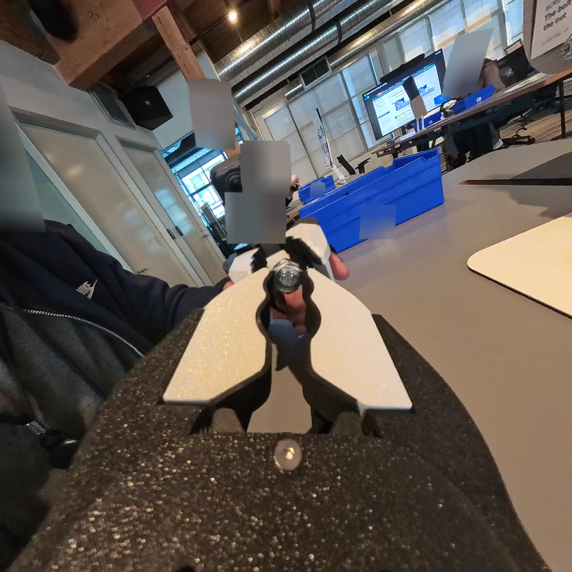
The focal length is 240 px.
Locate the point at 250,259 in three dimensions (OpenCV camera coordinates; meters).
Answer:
(-0.028, -0.021, 0.192)

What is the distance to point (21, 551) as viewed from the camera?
18.7cm

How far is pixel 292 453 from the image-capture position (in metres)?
0.052

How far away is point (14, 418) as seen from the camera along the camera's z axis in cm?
22.0

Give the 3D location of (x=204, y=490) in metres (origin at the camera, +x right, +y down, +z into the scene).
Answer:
(-0.015, 0.038, 0.045)

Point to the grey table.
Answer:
[402,324]

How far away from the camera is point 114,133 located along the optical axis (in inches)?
115.19

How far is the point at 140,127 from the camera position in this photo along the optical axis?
3605 millimetres

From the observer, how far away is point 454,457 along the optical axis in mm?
54

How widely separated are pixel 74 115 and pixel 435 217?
3546mm

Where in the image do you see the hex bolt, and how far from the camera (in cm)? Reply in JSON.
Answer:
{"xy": [287, 277], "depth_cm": 13.5}

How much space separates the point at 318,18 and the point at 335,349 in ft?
17.332

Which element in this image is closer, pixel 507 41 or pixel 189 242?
pixel 189 242

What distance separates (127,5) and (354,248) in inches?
139.36

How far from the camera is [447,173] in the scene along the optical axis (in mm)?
654

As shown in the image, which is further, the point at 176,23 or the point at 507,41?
the point at 507,41

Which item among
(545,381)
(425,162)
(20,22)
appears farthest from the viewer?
(20,22)

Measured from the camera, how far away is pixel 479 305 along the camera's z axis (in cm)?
21.6

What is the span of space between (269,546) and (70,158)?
3317 millimetres
